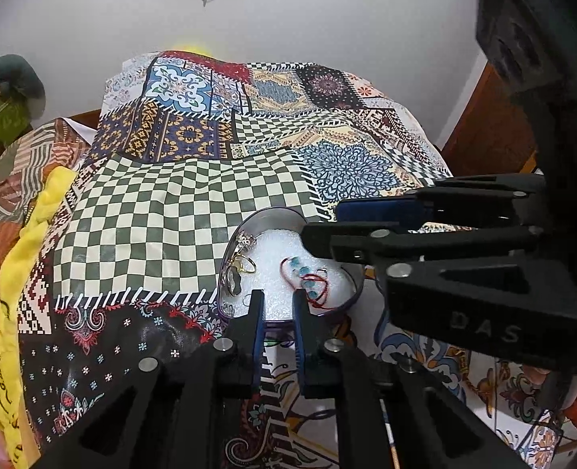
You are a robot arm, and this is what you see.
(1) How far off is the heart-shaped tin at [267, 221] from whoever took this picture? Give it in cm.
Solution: 19.8 cm.
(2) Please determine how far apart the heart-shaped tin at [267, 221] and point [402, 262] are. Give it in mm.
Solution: 137 mm.
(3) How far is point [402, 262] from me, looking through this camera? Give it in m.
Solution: 0.074 m.
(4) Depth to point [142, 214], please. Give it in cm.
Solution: 19.0 cm.
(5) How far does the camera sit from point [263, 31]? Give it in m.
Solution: 0.921 m.
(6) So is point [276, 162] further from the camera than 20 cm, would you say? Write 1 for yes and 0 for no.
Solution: 1
